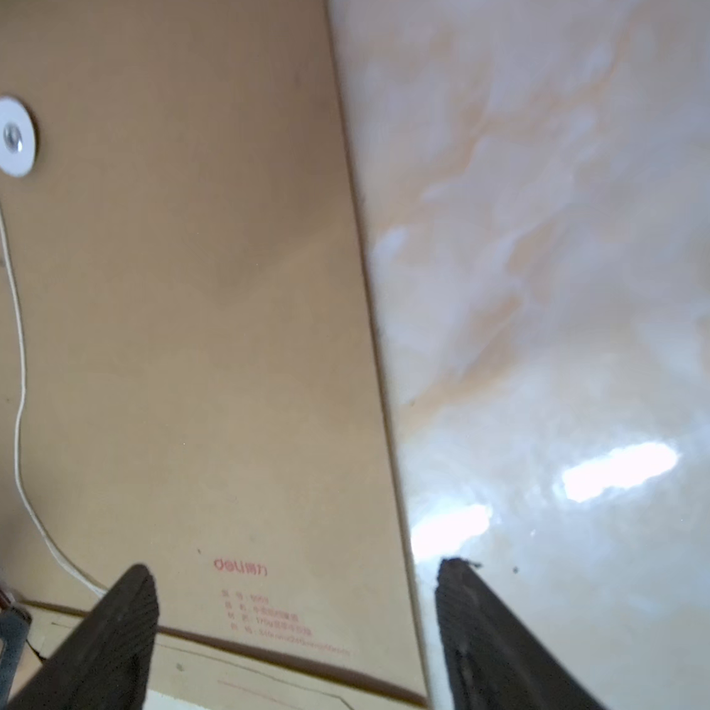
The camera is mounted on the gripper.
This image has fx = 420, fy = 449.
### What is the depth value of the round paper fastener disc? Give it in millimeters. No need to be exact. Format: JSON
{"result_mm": 152}

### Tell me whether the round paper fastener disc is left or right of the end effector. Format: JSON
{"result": "left"}

